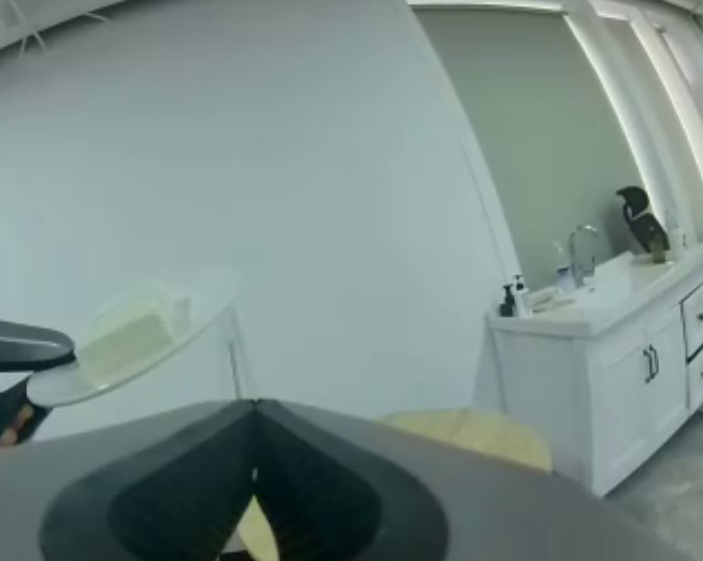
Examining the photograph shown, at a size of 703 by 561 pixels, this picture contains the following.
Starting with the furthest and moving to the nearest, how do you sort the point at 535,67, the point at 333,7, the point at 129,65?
the point at 535,67 > the point at 333,7 > the point at 129,65

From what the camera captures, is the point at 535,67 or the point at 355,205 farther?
the point at 535,67

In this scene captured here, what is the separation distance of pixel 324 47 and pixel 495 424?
1533 mm

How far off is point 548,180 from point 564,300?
2.327 feet

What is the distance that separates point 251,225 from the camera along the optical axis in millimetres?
1205

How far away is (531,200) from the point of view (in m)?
1.647

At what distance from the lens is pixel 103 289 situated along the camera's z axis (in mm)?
1066

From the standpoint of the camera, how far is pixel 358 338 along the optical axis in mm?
1267

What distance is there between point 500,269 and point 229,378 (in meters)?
1.146

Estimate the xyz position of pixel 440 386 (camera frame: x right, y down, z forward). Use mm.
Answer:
(349, 410, 1325)

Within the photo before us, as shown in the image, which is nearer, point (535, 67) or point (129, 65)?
point (129, 65)

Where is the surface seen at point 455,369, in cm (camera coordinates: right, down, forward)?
(41.1, 34.6, 134.2)

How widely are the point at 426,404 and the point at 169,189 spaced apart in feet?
4.276

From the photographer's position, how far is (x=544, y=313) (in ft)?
4.076

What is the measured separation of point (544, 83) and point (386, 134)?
4.048 feet

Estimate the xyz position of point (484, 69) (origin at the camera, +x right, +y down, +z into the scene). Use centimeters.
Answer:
(79.7, -113.0, 167.7)

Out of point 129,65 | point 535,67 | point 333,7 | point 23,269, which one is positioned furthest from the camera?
point 535,67

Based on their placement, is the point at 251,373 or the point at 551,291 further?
the point at 551,291

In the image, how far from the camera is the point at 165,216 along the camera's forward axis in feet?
3.717

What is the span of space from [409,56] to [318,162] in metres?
0.725

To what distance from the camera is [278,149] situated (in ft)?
4.078

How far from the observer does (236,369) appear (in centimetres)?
115.7

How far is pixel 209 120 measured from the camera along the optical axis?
3.902 feet
